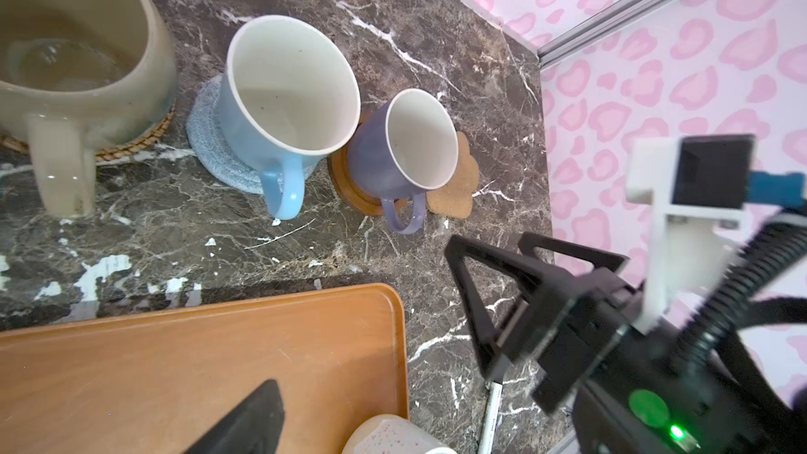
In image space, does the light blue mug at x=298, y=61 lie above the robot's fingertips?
yes
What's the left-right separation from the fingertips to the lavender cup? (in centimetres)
left 0.5
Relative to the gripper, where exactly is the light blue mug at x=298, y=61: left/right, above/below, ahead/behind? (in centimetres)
left 9.0, up 8.6, forward 19.1
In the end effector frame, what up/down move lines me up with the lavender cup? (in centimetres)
up 0.1
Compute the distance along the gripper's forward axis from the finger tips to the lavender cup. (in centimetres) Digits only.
27.6
